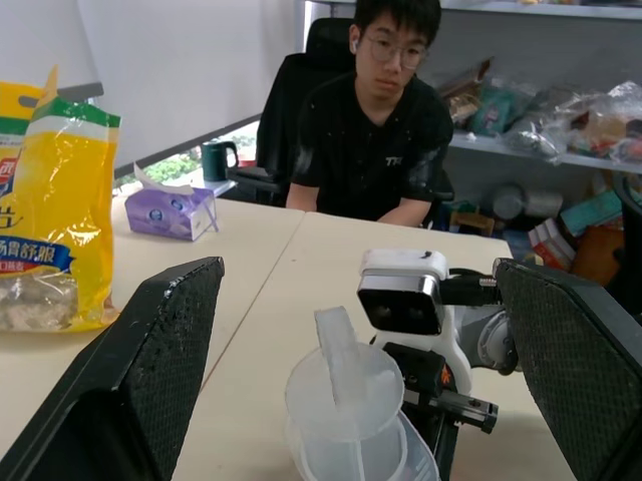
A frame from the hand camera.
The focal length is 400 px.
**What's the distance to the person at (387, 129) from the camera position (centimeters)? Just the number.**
96.0

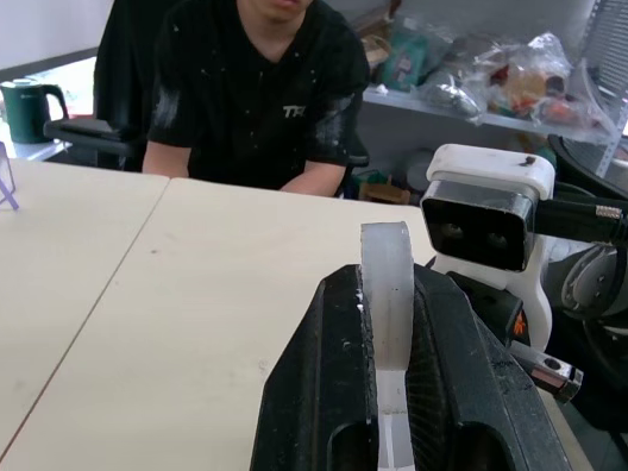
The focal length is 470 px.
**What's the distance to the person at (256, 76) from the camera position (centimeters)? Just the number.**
85.9

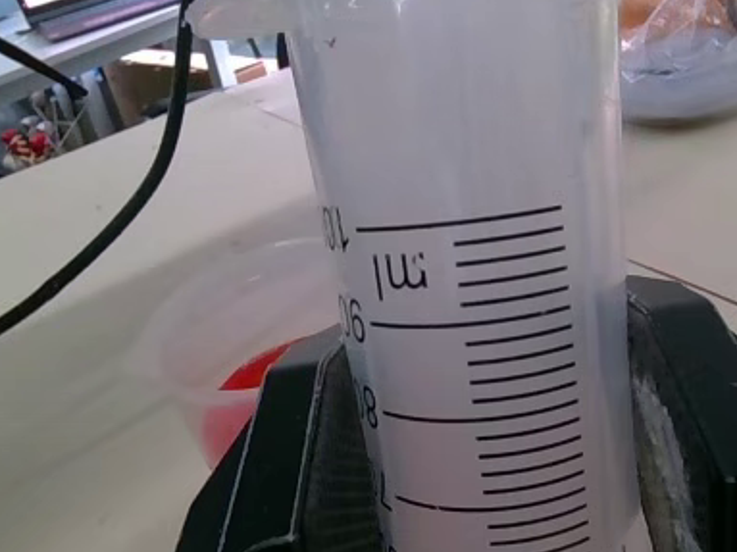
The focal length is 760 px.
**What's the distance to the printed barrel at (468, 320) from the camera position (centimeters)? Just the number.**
7.2

